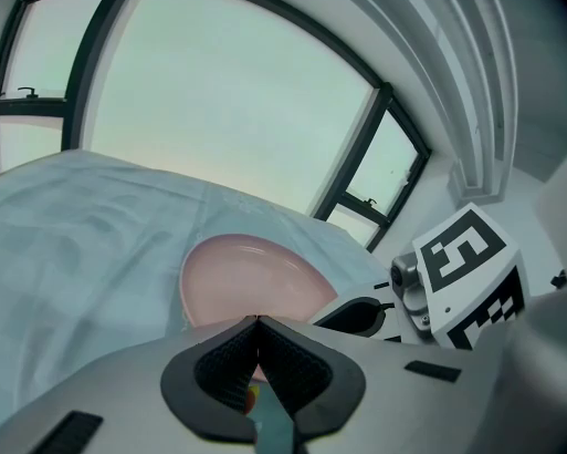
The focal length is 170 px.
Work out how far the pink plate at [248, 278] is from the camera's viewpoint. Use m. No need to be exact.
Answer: Roughly 0.26 meters from the viewpoint.
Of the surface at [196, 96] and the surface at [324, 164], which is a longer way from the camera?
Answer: The surface at [324, 164] is farther.
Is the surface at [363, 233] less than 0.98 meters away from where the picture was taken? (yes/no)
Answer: No
